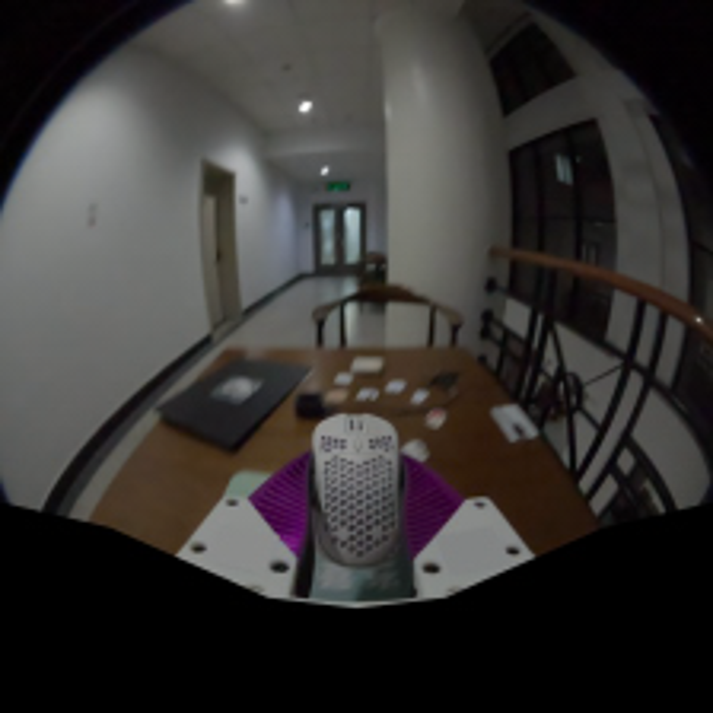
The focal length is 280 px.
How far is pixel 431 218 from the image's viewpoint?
1.414 metres

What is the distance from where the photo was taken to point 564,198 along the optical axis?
309.0 cm

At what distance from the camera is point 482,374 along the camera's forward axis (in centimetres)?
63.1

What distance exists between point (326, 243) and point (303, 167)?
2.290m

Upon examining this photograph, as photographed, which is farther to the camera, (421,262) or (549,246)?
(549,246)

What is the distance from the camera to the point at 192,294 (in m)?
2.456

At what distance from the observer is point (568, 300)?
347.5 centimetres

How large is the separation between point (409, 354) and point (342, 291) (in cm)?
491.3

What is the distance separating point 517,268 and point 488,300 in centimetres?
421.1

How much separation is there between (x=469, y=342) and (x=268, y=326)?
260.2cm

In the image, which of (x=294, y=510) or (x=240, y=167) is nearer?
(x=294, y=510)

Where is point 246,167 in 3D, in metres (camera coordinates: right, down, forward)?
(-1.549, -2.645, 3.007)

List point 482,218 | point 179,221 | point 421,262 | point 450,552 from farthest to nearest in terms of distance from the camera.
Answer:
point 179,221 → point 421,262 → point 482,218 → point 450,552

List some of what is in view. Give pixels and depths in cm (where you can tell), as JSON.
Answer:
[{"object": "round wooden table", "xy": [192, 463], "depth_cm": 35.2}, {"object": "dark curved handrail", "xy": [593, 272]}, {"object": "white mouse", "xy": [358, 501], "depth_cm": 12.0}, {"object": "double door", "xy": [338, 230], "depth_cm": 641.7}, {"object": "closed dark laptop", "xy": [230, 402], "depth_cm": 49.4}]

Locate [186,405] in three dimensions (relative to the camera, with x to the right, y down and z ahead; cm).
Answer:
(-34.0, 10.0, 47.3)

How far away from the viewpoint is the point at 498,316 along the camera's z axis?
1.621 meters

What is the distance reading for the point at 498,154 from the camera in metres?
1.185

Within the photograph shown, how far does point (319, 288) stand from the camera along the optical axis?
5.809m
